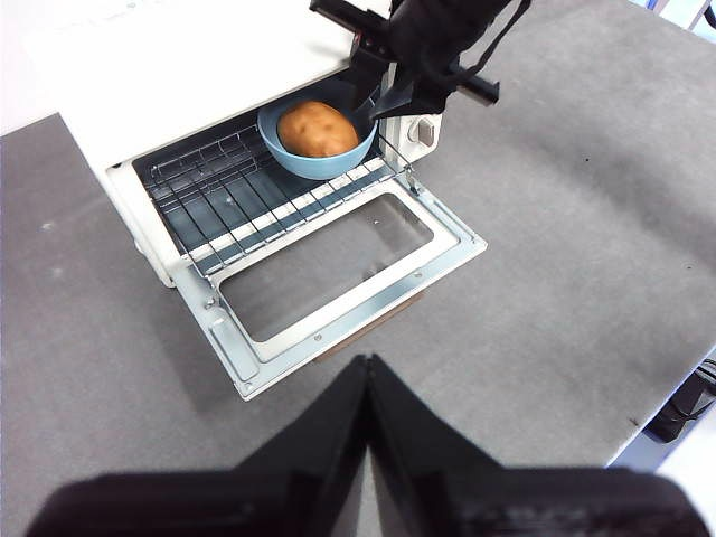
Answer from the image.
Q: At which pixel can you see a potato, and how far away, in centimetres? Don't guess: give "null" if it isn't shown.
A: (x=317, y=128), 51.6 cm
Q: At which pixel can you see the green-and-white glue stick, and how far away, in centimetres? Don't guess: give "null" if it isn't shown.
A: null
